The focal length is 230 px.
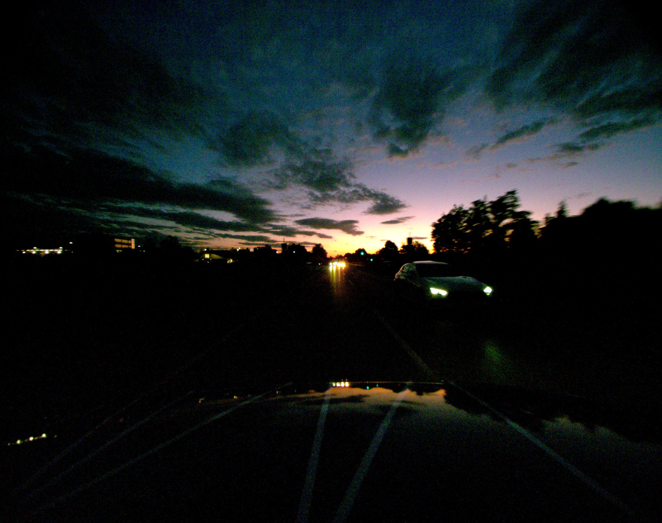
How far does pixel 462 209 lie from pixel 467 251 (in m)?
7.15

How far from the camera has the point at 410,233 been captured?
20585 millimetres

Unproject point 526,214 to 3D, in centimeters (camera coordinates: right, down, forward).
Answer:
(2573, -653, 3085)

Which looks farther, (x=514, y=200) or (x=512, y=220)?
(x=512, y=220)

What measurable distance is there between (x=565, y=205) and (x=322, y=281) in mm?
32650

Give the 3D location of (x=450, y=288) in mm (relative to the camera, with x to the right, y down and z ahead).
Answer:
(3863, 788, 7576)

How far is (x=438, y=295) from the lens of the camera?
7507 mm

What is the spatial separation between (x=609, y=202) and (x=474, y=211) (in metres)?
12.1

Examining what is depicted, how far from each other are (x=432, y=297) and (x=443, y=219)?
36689mm

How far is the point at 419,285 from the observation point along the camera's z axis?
7.84m

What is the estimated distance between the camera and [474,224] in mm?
33082

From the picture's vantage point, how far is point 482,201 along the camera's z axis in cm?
3153

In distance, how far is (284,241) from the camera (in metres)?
20.8

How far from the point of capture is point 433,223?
4231 centimetres

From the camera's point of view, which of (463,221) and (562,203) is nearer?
(562,203)

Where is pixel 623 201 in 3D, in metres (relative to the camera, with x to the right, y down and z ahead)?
(28.47, -6.15, 22.73)

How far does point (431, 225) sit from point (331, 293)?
37.2 metres

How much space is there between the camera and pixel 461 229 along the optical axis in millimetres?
39029

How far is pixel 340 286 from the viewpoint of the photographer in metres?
15.6

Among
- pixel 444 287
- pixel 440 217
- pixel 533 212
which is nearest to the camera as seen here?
pixel 444 287

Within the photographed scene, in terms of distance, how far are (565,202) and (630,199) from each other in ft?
22.0

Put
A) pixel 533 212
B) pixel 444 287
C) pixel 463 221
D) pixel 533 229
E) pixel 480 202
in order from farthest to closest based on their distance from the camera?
pixel 463 221
pixel 480 202
pixel 533 212
pixel 533 229
pixel 444 287

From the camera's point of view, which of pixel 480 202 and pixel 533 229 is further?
pixel 480 202
